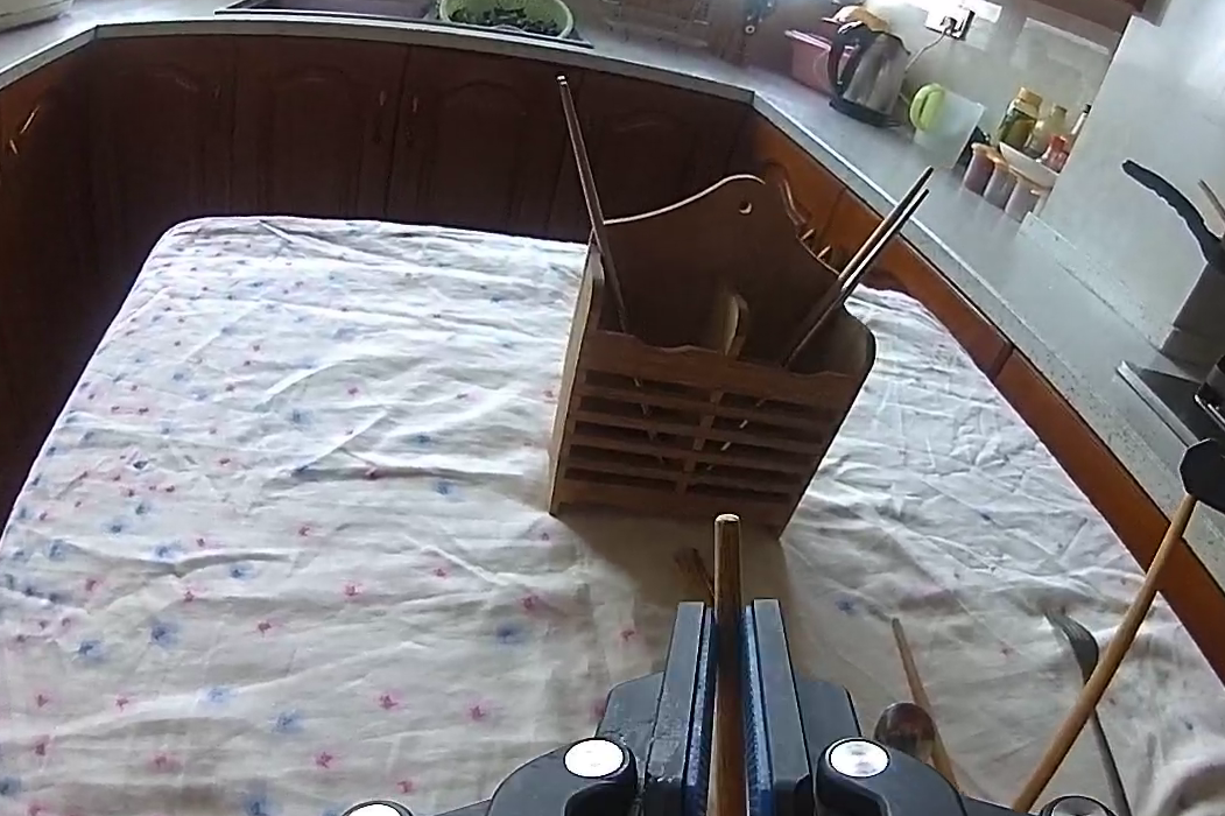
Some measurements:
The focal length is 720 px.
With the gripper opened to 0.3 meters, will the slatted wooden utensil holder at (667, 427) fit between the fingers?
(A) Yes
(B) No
A
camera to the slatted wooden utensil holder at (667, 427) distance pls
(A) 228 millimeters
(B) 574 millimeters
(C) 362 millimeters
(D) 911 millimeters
C
